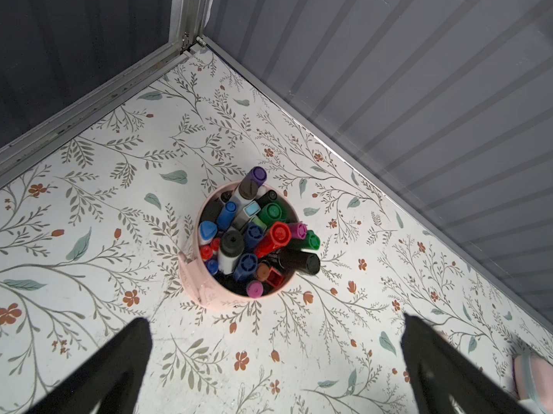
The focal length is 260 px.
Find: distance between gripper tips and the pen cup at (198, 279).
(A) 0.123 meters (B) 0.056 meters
(A)

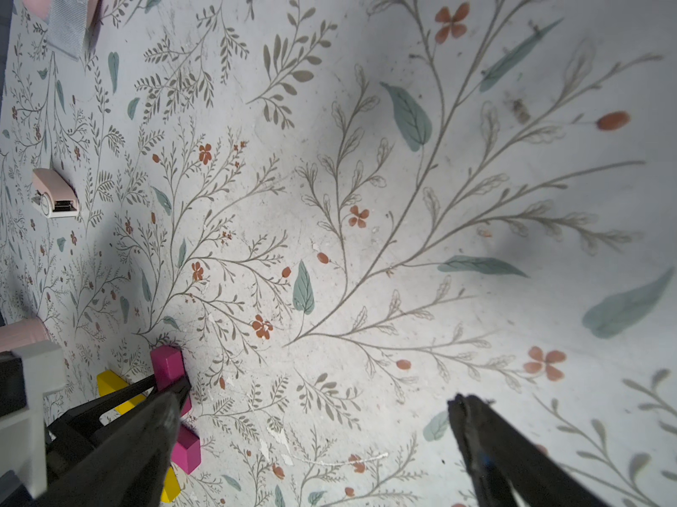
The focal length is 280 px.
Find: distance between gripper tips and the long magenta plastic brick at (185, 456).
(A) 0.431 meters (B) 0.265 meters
(B)

